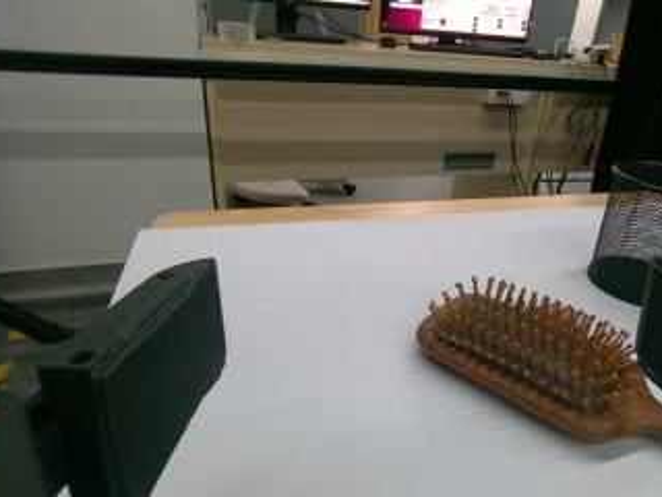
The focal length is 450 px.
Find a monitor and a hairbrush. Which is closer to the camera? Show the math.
Monitor: at (445, 19), depth ≈ 170.5 cm
Hairbrush: at (528, 346), depth ≈ 25.6 cm
Compare the depths: 25.6 < 170.5
Closer: hairbrush
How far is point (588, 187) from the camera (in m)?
1.85
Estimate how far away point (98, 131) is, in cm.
121.7
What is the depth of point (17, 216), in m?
1.24
